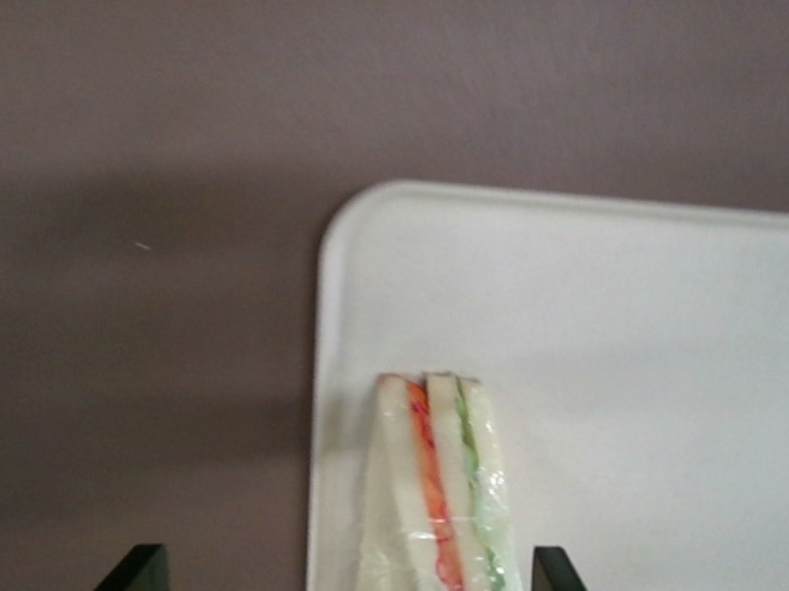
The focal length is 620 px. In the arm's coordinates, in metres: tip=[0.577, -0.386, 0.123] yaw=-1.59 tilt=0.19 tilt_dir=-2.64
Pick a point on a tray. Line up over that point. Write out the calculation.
Tray: at (683, 379)
Going straight down, the gripper lands at: (346, 389)
Gap right in the picture ≈ 0.161 m
Gap up in the picture ≈ -0.006 m
Picture right, in the arm's axes = (cos(yaw), sin(yaw)) = (cos(-1.59), sin(-1.59)) = (-0.019, -1.000)
Picture up, in the arm's axes = (-sin(yaw), cos(yaw)) = (1.000, -0.019)
Move = gap right × picture right + gap up × picture up = 0.161 × (-0.019, -1.000) + (-0.006) × (1.000, -0.019) = (-0.009, -0.161) m
New position = tip + move = (0.577, -0.386) + (-0.009, -0.161) = (0.568, -0.547) m
Length of the move = √((-0.009)² + (-0.161)²) = 0.161 m
Lined up before moving (within 0.02 m)? 0.161 ≥ 0.02, so no
